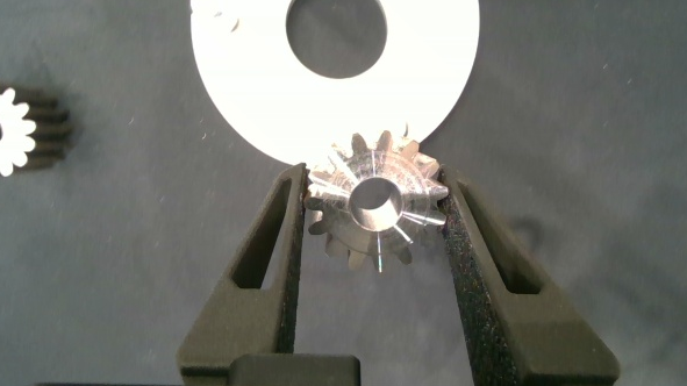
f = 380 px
### Is it the white disc at (247, 91) or the point at (344, 183) that's closer to the camera?
the point at (344, 183)

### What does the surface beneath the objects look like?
Plain, dark grey and flat

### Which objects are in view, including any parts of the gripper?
Two gears, a white ring-shaped disc, two gripper fingers

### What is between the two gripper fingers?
A shiny metal gear

